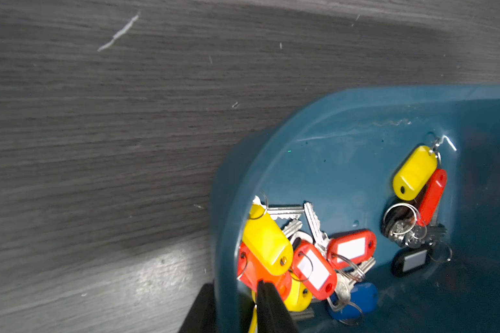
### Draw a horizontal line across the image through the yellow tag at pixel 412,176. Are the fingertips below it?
yes

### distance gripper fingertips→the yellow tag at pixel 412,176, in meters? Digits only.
0.151

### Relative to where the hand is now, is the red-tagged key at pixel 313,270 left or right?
right

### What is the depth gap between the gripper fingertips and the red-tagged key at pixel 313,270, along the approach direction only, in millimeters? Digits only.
31

